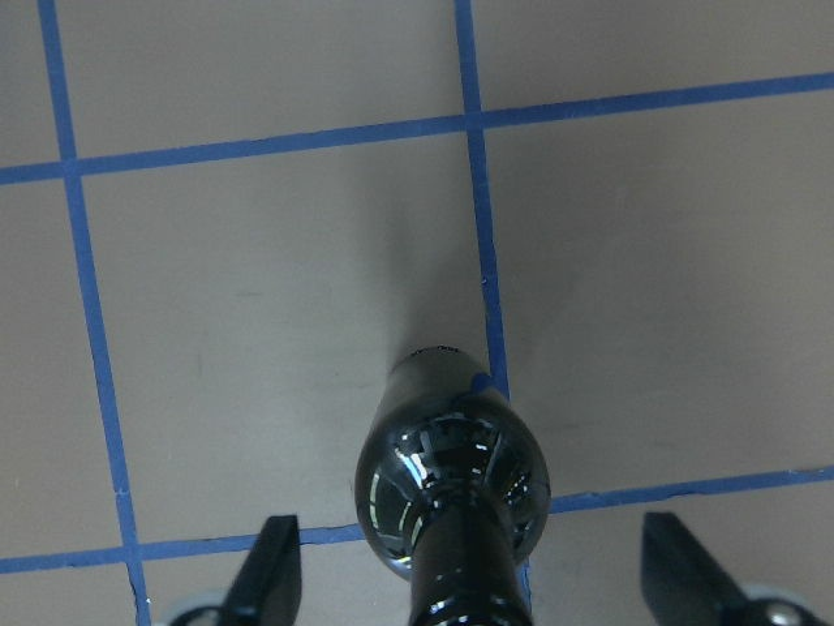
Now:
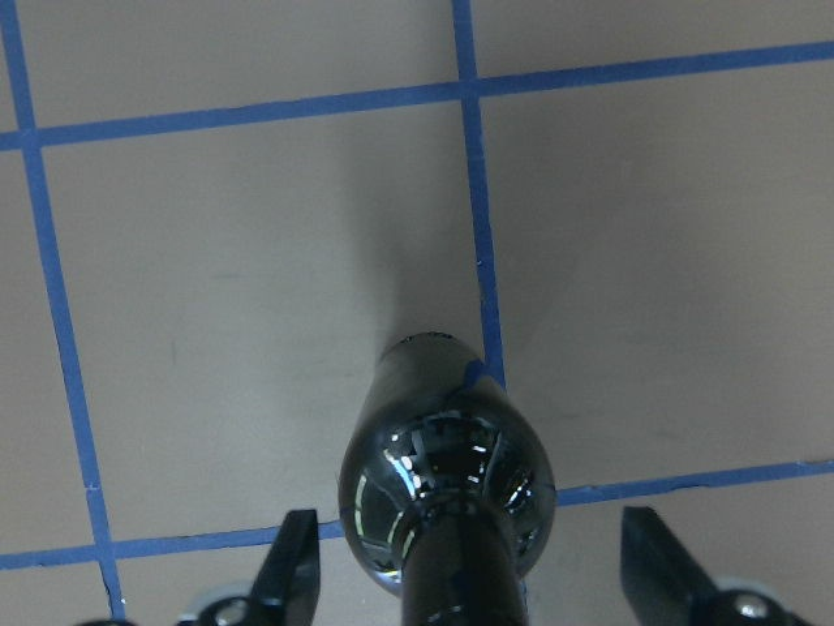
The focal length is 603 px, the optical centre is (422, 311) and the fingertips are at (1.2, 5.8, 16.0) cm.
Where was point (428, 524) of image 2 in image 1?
[434, 514]
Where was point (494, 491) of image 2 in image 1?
[494, 483]
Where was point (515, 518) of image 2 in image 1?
[512, 509]
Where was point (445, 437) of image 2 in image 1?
[450, 437]
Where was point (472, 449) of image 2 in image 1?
[475, 447]
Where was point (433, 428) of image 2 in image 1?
[439, 428]
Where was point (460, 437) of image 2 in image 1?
[464, 437]
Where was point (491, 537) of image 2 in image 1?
[491, 526]
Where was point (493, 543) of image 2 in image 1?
[492, 531]
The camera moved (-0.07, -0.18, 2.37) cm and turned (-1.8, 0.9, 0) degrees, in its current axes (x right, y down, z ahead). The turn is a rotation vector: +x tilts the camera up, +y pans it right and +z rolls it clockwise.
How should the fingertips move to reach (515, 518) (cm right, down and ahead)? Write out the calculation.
Match in image 1: (512, 509)
Lens distortion: small
With the camera's turn undone = (512, 509) rotated by (1.8, -0.9, 0) degrees = (502, 488)
Disparity in y = 488 - 518 = -30 px
Pixels from centre = 488 - 311 = 177 px
Depth = (focal length * move down - pixels from centre * move ahead) / disparity = (603 * (-0.18) - 177 * 2.37) / (-30) = (-108.54 - 419.49) / (-30) = -528.03 / (-30) = 17.6 cm
Right of the camera = (x - centre x) * depth / focal length = (515 - 422) * 17.6 / 603 = 2.7 cm
Down from the camera = (y - centre y) * depth / focal length = (518 - 311) * 17.6 / 603 = 6.0 cm
From the fingertips = (right, down, depth) - fingertips = (2.7, 6.0, 17.6) - (1.2, 5.8, 16.0) = (1.5, 0.2, 1.6) cm
Between the fingers? no
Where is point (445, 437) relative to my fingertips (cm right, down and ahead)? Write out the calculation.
Match in image 1: (450, 437)
Lens distortion: small
With the camera's turn undone = (450, 437) rotated by (1.8, -0.9, 0) degrees = (440, 417)
Disparity in y = 417 - 437 = -20 px
Pixels from centre = 417 - 311 = 106 px
Depth = (focal length * move down - pixels from centre * move ahead) / disparity = (603 * (-0.18) - 106 * 2.37) / (-20) = (-108.54 - 251.22) / (-20) = -359.76 / (-20) = 18.0 cm
Right of the camera = (x - centre x) * depth / focal length = (445 - 422) * 18.0 / 603 = 0.7 cm
Down from the camera = (y - centre y) * depth / focal length = (437 - 311) * 18.0 / 603 = 3.8 cm
From the fingertips = (right, down, depth) - fingertips = (0.7, 3.8, 18.0) - (1.2, 5.8, 16.0) = (-0.5, -2.0, 2.0) cm
Between the fingers? no
